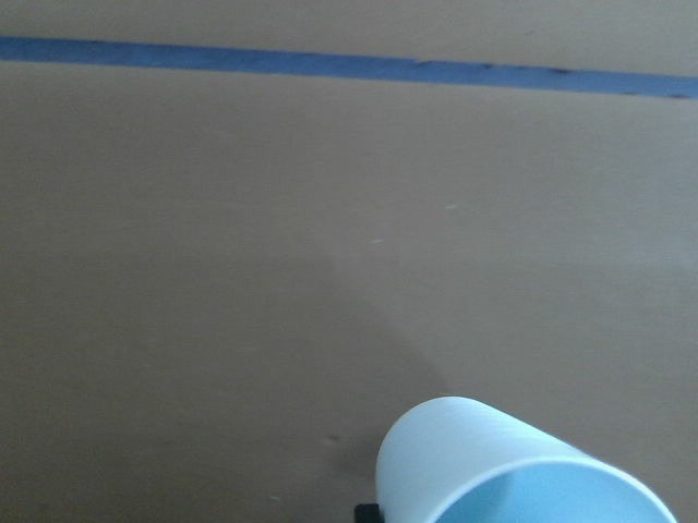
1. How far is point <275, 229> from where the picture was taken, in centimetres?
~21.0 centimetres
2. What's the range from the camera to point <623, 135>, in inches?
~8.6 inches
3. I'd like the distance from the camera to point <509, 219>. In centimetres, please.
~21.6 centimetres
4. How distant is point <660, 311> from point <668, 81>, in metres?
~0.100 metres
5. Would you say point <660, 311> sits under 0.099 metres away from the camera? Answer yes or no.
no
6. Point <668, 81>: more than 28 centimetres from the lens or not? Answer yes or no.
no
